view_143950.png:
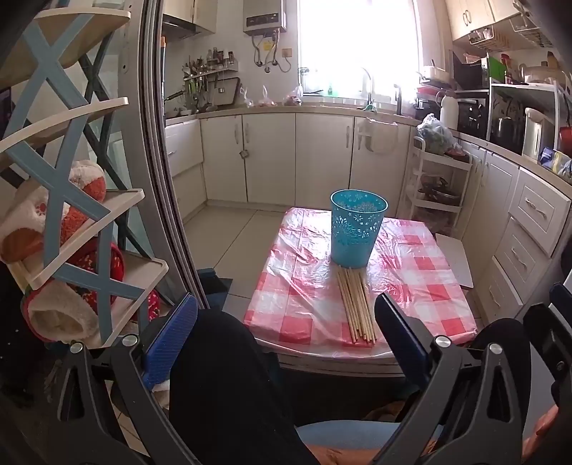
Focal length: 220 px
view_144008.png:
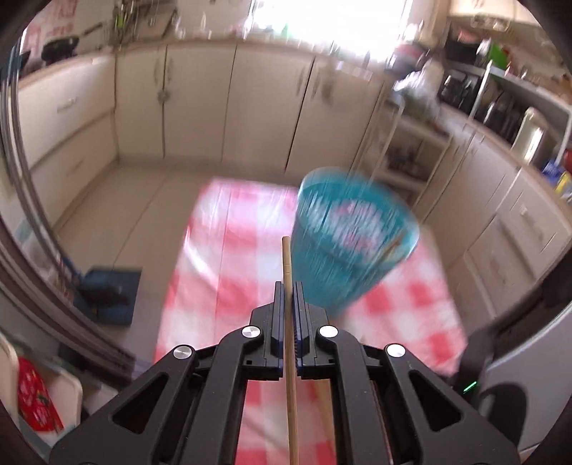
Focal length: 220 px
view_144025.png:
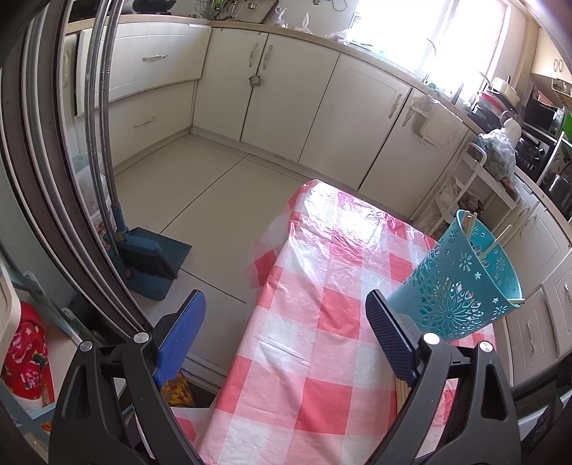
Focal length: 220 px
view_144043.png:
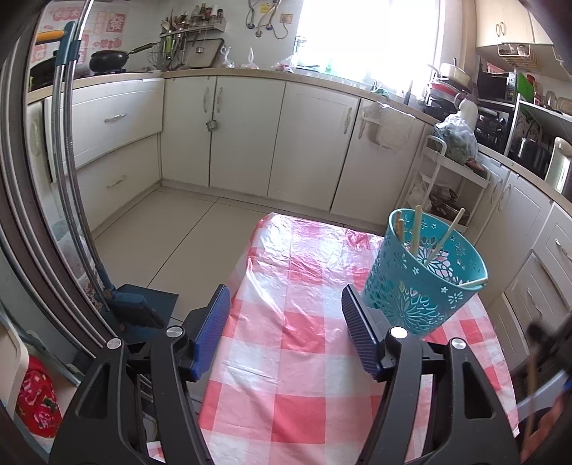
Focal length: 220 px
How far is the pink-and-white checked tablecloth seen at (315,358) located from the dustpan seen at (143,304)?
0.419m

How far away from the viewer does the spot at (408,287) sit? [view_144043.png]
0.165m

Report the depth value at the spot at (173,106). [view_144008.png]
0.921m

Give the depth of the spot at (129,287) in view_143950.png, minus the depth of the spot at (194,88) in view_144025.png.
-0.715m

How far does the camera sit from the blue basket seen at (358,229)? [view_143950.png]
0.447m

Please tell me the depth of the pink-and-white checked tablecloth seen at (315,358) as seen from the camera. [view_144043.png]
0.227m

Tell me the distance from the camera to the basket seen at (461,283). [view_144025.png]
0.143m

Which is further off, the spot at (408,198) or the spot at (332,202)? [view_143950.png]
the spot at (408,198)

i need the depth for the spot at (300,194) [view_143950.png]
1.543m

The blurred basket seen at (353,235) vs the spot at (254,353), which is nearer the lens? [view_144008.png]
the spot at (254,353)

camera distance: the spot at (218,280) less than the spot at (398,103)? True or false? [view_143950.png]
true

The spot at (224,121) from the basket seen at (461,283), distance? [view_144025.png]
1.329m

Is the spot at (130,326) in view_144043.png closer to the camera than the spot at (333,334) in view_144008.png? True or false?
false

